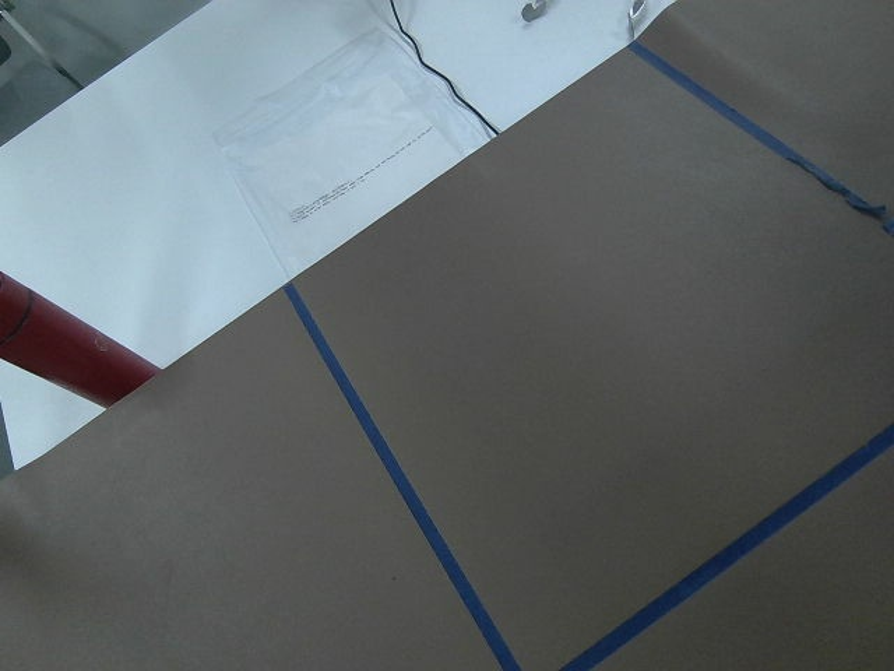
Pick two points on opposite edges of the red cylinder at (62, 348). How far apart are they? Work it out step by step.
Actual size ≈ 5.9 cm
Endpoints: (45, 378), (80, 320)
Apparent size = √((80 - 45)² + (378 - 320)²) = 68 px
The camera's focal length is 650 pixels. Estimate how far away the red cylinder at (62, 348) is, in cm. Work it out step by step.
Depth = focal length · actual size / apparent size = 650 · 5.9 / 68 = 56.4 cm
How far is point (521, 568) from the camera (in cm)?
43.8
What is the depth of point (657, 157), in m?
0.557
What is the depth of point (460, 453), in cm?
48.6
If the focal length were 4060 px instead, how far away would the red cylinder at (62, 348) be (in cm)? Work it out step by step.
Depth = focal length · actual size / apparent size = 4060 · 5.9 / 68 = 352.3 cm
